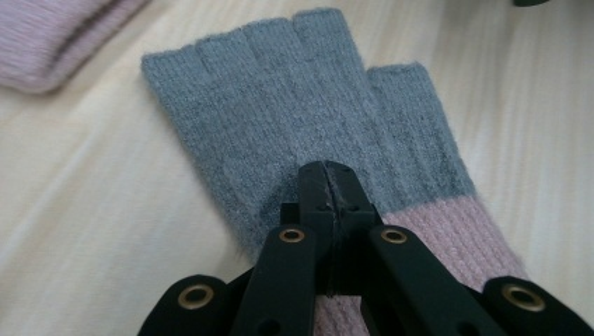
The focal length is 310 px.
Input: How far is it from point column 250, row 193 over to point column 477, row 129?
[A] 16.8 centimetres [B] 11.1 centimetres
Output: B
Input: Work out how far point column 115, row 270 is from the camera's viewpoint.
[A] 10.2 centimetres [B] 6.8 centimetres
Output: A
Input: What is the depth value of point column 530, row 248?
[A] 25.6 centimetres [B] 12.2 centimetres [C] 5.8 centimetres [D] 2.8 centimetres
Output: B
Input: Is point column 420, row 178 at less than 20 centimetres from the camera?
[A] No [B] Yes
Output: B
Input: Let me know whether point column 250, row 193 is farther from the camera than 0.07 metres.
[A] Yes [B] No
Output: A
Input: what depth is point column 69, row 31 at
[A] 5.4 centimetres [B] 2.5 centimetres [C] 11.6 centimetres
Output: C
